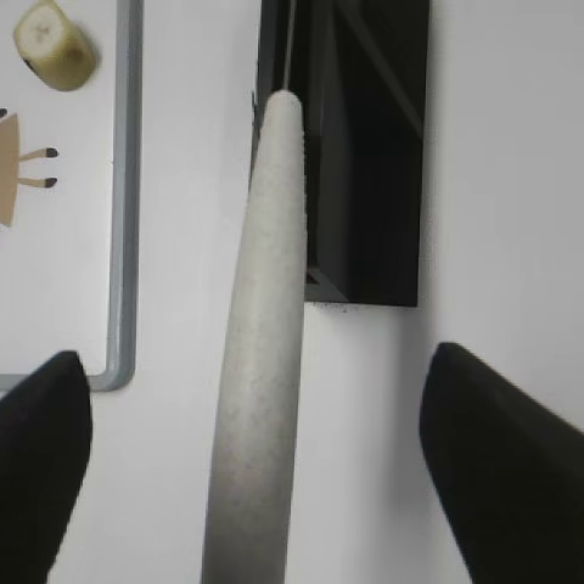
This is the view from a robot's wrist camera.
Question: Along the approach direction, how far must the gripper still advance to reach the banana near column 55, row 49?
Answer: About 20.9 cm

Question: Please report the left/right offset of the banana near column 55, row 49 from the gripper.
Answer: 9.3 cm left

